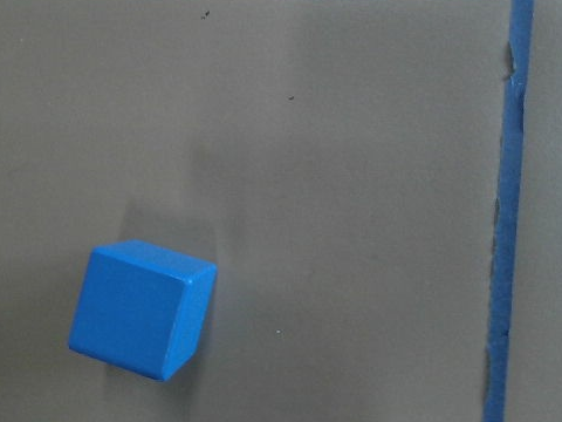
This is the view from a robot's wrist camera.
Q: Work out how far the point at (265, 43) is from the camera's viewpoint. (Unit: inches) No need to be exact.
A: about 11 inches
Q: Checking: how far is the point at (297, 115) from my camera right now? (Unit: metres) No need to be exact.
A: about 0.28 metres
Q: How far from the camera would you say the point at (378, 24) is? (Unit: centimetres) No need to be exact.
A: about 28 centimetres
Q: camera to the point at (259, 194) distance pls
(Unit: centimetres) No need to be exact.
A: about 29 centimetres
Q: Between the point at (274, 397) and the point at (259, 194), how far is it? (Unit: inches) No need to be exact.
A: about 4 inches
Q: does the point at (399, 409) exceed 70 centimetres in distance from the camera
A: no
